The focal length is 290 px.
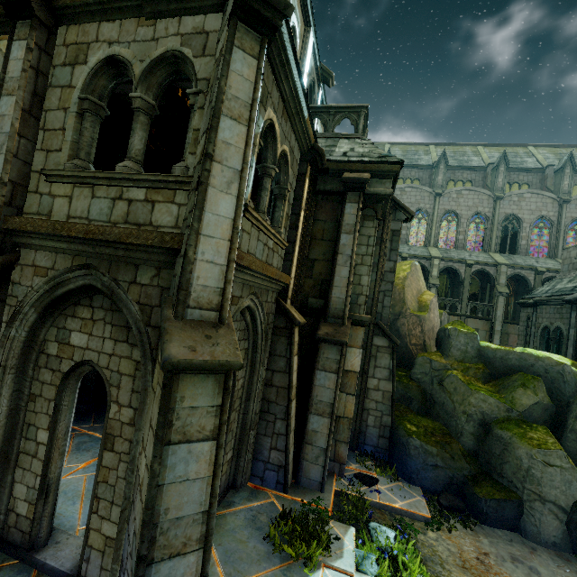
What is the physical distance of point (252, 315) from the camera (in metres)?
6.07

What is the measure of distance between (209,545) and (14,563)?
3.59m

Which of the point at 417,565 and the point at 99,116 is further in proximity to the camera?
the point at 417,565

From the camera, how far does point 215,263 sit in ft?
11.4

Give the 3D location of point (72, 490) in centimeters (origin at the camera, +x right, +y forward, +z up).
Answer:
(-427, 571, -400)

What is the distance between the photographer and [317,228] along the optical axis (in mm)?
8375

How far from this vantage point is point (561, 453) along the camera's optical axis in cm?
661

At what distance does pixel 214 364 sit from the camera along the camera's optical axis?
3.03 meters

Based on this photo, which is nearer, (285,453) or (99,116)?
(99,116)

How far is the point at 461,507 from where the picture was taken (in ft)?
23.5

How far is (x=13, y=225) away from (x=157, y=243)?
242cm

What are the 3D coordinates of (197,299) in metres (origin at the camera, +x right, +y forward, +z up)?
(-1.06, 3.38, -0.13)

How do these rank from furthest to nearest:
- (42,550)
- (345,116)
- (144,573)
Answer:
(345,116) > (42,550) > (144,573)

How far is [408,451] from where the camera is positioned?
807 centimetres

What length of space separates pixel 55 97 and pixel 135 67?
4.76ft

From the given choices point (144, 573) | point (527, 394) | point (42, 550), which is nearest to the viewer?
point (144, 573)

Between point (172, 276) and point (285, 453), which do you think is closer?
point (172, 276)

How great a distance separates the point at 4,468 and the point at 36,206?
402 cm

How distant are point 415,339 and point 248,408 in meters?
8.12

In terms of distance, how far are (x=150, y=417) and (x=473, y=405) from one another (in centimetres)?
863

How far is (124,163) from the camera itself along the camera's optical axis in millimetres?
4078

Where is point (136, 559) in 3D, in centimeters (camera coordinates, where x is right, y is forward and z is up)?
(-142, 270, -253)

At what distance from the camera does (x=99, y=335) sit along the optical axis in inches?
167
